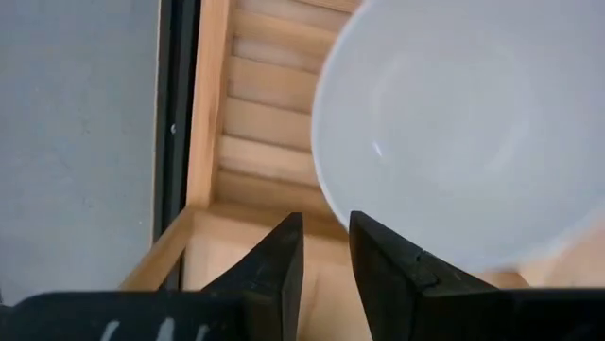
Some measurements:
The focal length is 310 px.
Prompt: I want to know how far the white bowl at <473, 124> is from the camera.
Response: ~20.4 centimeters.

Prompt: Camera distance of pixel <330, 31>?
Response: ~18.8 centimeters.

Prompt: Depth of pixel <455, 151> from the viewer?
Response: ~21.1 centimeters.

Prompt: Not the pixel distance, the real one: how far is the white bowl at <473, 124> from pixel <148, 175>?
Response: ~23.6 centimeters.

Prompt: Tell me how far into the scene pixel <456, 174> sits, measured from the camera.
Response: ~21.7 centimeters.

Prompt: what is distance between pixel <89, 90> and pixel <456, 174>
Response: ~26.7 centimeters.

